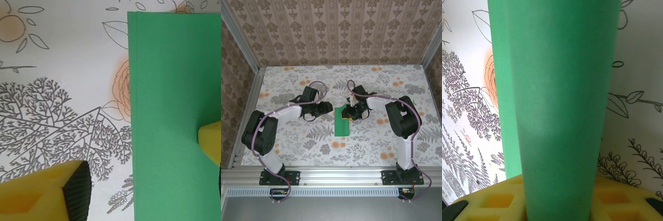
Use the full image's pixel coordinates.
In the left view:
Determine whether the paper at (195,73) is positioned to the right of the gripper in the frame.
Yes.
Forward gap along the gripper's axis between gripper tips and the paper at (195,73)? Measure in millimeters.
Around 80 mm forward.
